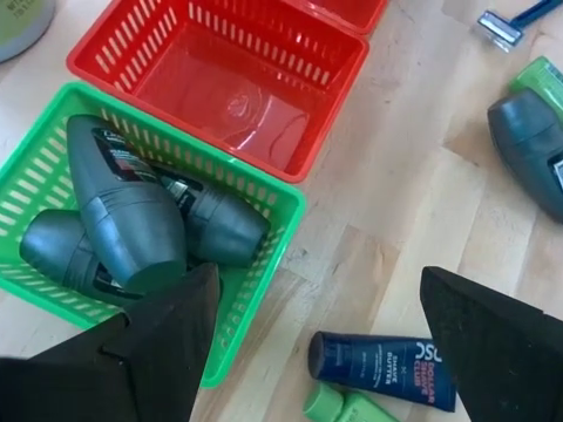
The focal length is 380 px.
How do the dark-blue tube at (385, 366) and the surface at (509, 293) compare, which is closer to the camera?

The dark-blue tube at (385, 366).

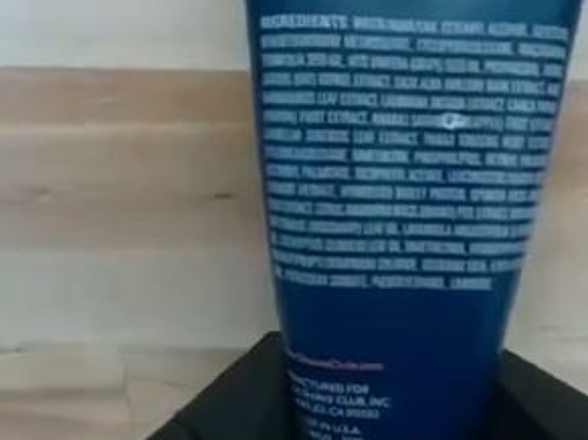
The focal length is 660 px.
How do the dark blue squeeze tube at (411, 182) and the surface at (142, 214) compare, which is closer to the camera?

The dark blue squeeze tube at (411, 182).

